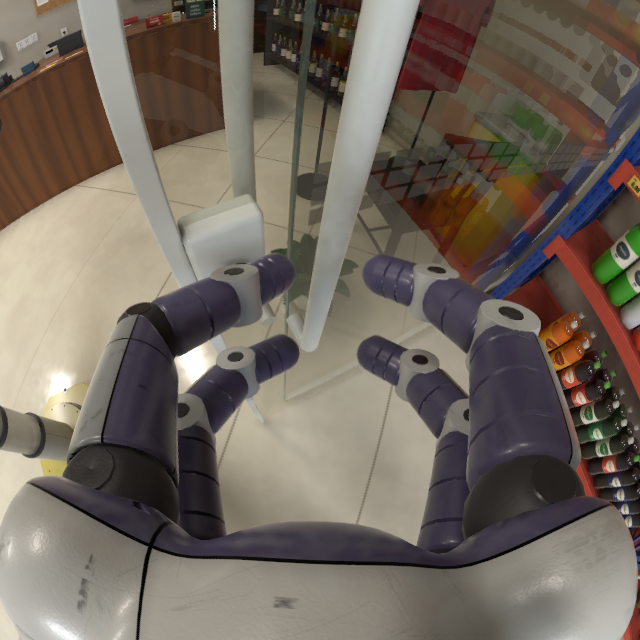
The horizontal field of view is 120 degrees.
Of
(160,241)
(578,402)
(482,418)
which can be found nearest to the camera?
(482,418)

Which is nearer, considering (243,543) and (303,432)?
(243,543)

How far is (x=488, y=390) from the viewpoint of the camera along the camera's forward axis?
0.077 meters

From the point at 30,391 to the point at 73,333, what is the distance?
42.9 centimetres

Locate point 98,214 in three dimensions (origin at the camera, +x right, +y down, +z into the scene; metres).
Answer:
(-1.512, -0.720, 1.616)

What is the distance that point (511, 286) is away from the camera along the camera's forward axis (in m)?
1.272

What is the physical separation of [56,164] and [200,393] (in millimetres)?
2629

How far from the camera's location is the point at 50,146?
1.331 metres

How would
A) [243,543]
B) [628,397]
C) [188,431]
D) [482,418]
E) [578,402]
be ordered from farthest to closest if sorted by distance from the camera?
[628,397]
[578,402]
[188,431]
[482,418]
[243,543]

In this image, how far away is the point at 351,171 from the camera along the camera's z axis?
0.158m

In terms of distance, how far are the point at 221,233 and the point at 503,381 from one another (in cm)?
20.8

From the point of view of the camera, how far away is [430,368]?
17.5cm

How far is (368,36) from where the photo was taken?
0.291 feet

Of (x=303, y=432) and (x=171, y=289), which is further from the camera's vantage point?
(x=171, y=289)

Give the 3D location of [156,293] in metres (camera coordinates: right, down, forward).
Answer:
(-0.845, -0.137, 1.420)

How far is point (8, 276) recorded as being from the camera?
1330mm

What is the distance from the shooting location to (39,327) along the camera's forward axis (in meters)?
1.235

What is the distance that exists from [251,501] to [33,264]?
2025 mm

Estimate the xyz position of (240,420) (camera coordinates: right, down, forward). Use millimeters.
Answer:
(-336, 425, 1215)

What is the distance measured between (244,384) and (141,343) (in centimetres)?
9.3

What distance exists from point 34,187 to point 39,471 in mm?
2046

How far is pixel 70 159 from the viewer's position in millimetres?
1530

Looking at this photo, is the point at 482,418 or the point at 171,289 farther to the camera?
the point at 171,289
